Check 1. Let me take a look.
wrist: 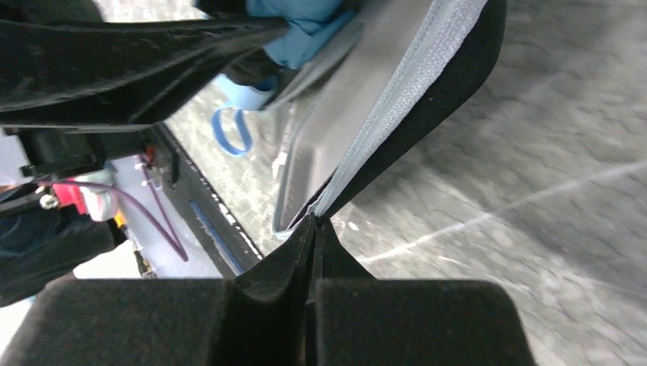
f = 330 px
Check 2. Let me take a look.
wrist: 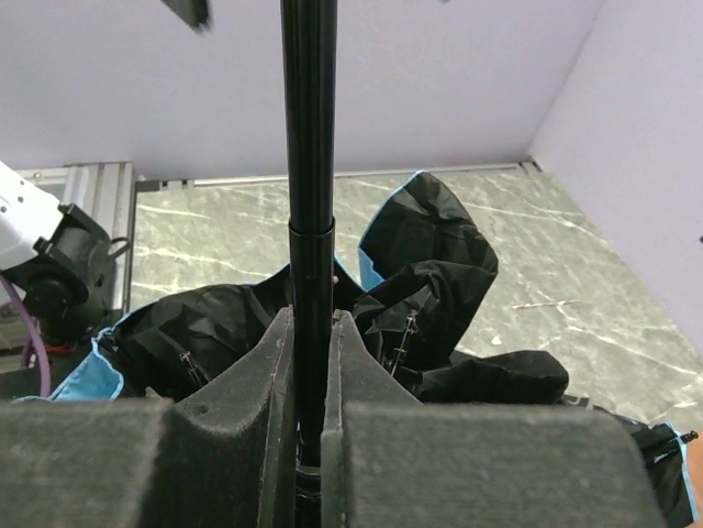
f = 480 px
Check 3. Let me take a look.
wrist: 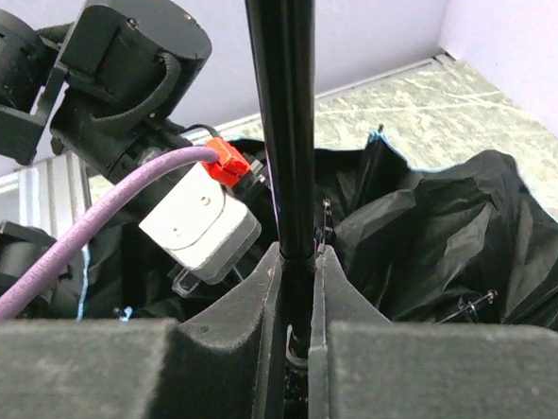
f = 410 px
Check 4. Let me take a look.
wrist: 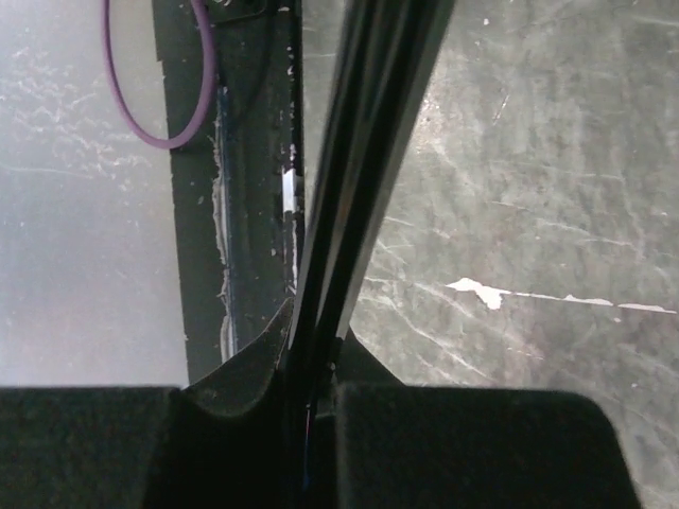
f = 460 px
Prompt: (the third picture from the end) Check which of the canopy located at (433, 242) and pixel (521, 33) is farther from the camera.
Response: Pixel (521, 33)

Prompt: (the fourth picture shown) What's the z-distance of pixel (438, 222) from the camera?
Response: 281 millimetres

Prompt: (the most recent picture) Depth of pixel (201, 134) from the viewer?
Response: 351 millimetres

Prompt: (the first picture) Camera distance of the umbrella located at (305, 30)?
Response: 159 millimetres

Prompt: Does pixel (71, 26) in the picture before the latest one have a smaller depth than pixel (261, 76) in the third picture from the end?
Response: Yes

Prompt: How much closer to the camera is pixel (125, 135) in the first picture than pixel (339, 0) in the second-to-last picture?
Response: 208 millimetres

